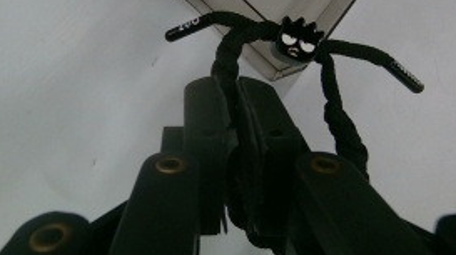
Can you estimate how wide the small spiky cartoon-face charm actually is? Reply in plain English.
0.011 metres or so.
